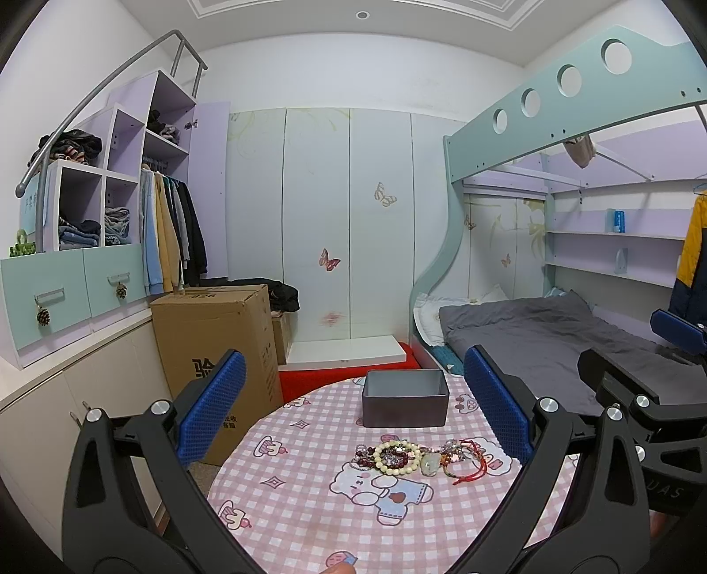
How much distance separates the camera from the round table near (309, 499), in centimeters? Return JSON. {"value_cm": 24.9}
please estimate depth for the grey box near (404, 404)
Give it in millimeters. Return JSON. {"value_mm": 391}
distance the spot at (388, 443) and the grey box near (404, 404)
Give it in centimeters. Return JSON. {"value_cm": 7.2}
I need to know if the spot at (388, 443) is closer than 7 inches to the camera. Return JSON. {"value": false}
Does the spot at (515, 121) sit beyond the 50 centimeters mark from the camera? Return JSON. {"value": true}
